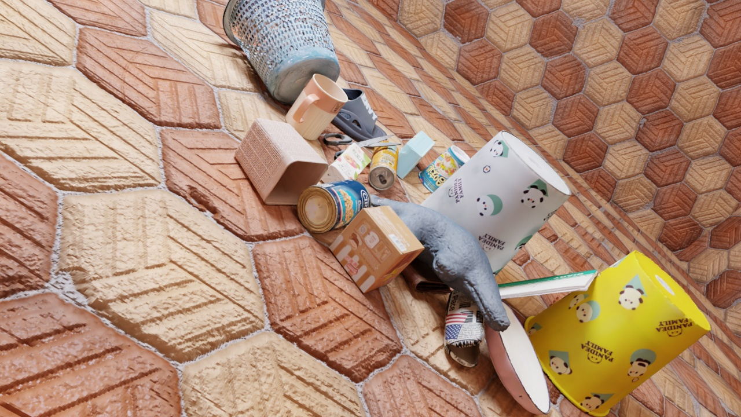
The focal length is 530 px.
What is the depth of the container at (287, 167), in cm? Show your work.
Edges: (254, 121), (318, 182)
Physical size ≈ 13.8 cm
Apparent size = √((318 − 254)² + (182 − 121)²) = 88 px
Depth = focal length × physical size ÷ apparent size = 530 × 13.8 ÷ 88 = 83.1 cm
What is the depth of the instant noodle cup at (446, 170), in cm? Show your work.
Edges: (423, 185), (462, 150)
Physical size ≈ 13.0 cm
Apparent size = √((462 − 423)² + (185 − 150)²) = 52 px
Depth = focal length × physical size ÷ apparent size = 530 × 13.0 ÷ 52 = 132.5 cm
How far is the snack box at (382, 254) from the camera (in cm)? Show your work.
Edges: (346, 271), (403, 222)
Physical size ≈ 11.7 cm
Apparent size = √((403 − 346)² + (271 − 222)²) = 75 px
Depth = focal length × physical size ÷ apparent size = 530 × 11.7 ÷ 75 = 82.7 cm
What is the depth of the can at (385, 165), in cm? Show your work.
Edges: (385, 146), (381, 190)
Physical size ≈ 9.5 cm
Apparent size = √((385 − 381)² + (190 − 146)²) = 44 px
Depth = focal length × physical size ÷ apparent size = 530 × 9.5 ÷ 44 = 114.4 cm
